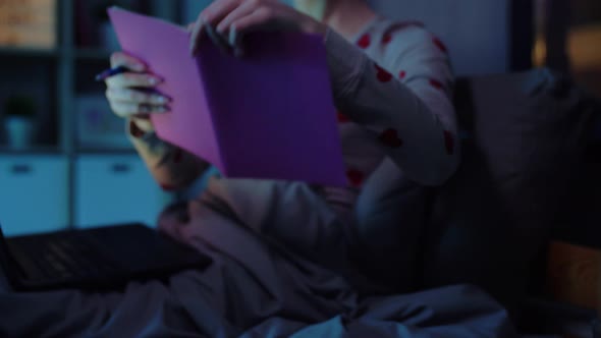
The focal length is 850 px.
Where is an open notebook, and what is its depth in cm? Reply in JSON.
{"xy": [243, 101], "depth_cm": 109.5}
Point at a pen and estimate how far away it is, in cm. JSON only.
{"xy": [111, 72], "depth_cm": 127.2}
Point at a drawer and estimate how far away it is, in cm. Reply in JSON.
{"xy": [115, 191], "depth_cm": 270.3}
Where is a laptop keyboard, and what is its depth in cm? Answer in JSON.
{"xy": [66, 258], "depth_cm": 119.3}
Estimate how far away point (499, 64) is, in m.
1.614
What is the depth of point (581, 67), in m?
1.511
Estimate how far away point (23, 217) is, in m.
2.587
